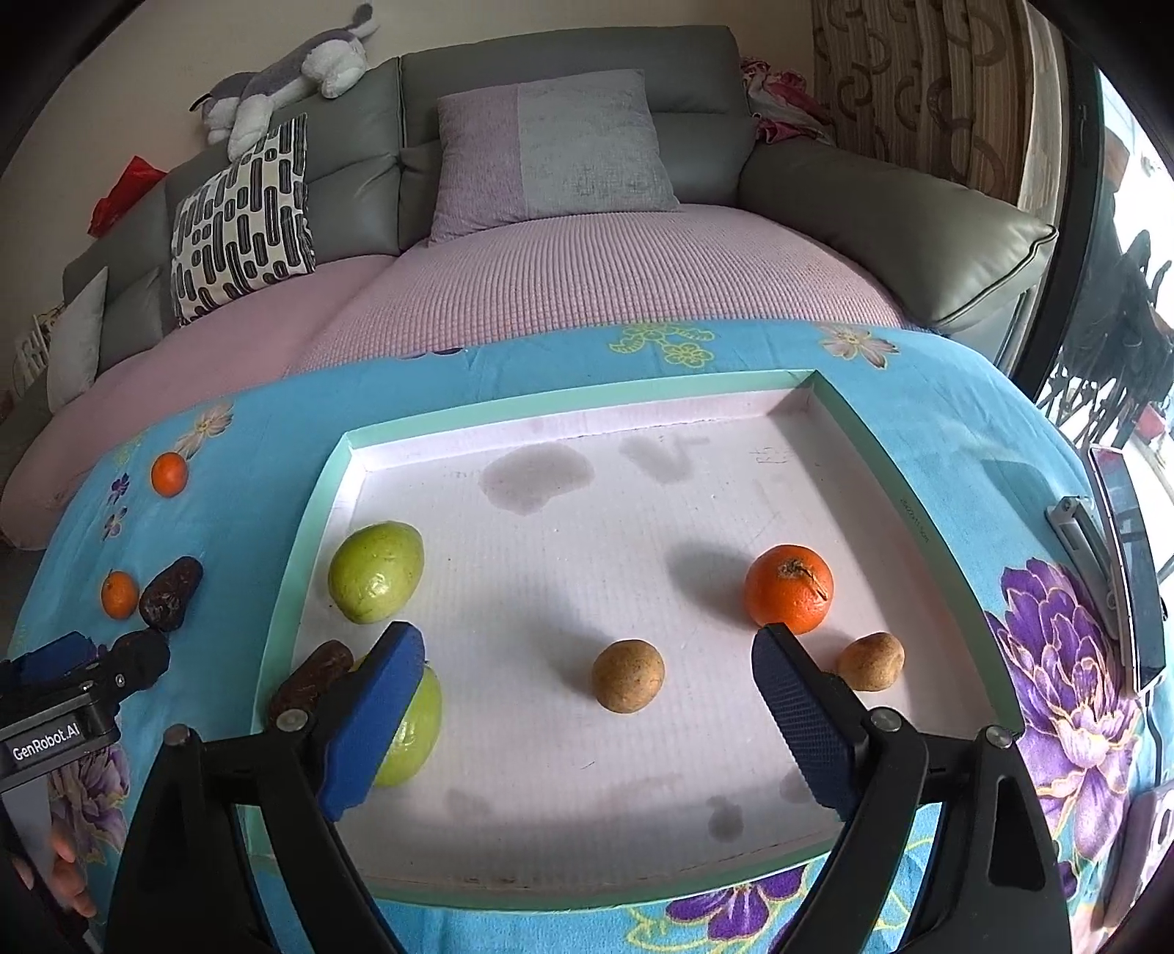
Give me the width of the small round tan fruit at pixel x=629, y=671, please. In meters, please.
0.024 meters

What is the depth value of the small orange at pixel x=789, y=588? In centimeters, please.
14.5 centimeters

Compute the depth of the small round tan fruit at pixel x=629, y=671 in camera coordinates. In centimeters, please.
13.7 centimeters

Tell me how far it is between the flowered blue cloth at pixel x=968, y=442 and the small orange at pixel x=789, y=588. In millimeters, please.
218 millimeters

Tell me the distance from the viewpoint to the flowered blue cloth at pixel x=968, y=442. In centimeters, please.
22.2 centimeters

